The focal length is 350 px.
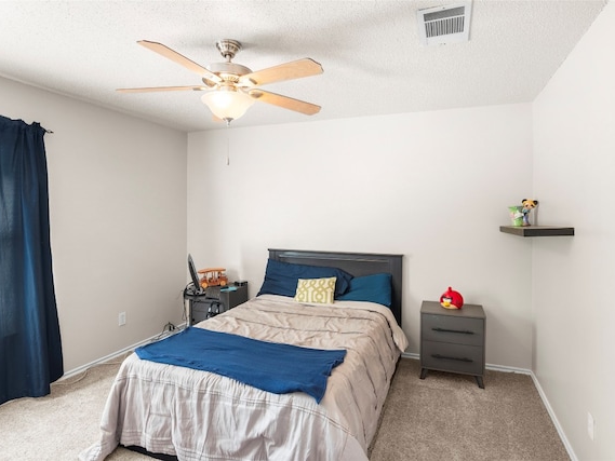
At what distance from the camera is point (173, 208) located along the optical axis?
4.22 metres

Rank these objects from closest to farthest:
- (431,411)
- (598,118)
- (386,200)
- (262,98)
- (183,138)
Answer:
(598,118) → (262,98) → (431,411) → (386,200) → (183,138)

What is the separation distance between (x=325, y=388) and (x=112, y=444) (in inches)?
54.6

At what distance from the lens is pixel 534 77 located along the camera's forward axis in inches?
96.9

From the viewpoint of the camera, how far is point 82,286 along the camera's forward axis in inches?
126

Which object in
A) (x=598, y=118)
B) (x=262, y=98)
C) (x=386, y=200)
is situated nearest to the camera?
(x=598, y=118)

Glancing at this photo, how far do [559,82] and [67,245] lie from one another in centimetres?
399

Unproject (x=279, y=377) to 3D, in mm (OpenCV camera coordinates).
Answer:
(-146, 772, 1842)

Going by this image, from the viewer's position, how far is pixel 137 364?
82.9 inches

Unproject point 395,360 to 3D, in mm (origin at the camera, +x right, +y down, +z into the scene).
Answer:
(763, 1127, 3022)

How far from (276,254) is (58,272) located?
1975mm

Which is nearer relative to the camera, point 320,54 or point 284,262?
point 320,54

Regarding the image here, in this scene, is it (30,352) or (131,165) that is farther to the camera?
(131,165)

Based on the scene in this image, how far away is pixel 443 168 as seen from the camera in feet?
10.8

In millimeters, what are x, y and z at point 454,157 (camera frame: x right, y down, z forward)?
(1381, -689, 3251)

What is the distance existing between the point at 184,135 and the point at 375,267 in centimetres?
282

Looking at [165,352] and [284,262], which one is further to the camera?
[284,262]

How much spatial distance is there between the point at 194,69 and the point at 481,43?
162cm

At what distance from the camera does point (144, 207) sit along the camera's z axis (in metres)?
3.81

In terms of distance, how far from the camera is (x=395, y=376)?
3.06 m

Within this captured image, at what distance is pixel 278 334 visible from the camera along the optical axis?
2.55 meters

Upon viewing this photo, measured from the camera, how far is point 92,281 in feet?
10.8

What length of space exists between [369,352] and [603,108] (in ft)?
6.09
